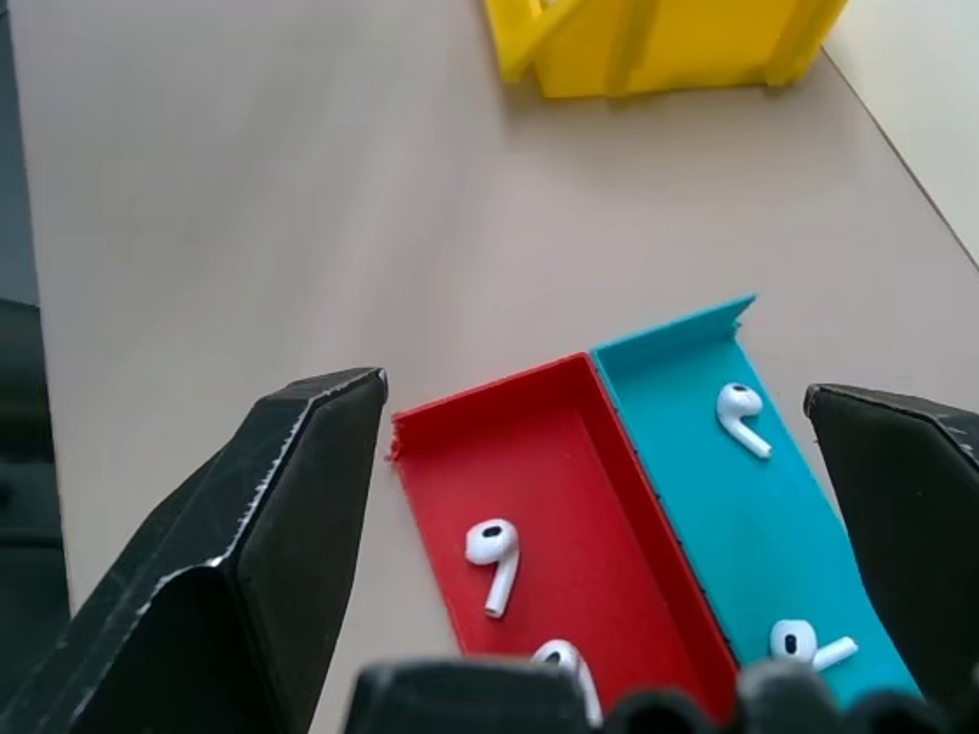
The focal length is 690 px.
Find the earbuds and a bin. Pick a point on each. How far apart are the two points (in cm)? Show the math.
Earbuds: pixel (492, 555), depth ≈ 23.7 cm
Bin: pixel (681, 9), depth ≈ 30.1 cm
Gap in the image plane ≈ 23.5 cm
Depth gap = 30.1 − 23.7 = 6.4 cm
Total distance = √(gap in the image plane² + depth gap²) = √(23.5² + 6.4²) = 24.4 cm
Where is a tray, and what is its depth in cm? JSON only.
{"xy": [526, 450], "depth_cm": 26.3}
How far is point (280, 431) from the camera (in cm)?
7.2
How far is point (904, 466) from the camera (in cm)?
8.0
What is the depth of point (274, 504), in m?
0.064
